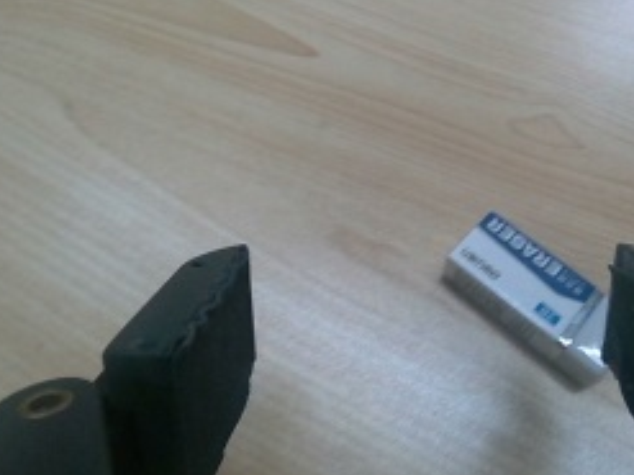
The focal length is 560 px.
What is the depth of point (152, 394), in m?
0.07
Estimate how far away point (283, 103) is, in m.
0.16
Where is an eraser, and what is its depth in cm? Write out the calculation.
Position in the image: (509, 276)
Opposite edges: (511, 332), (567, 265)
Size in pixels = √((567 − 511)² + (332 − 265)²) = 87 px
Physical size ≈ 2.0 cm
Depth = focal length × physical size / size in pixels = 560 × 2.0 / 87 = 12.9 cm
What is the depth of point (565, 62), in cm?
17.3
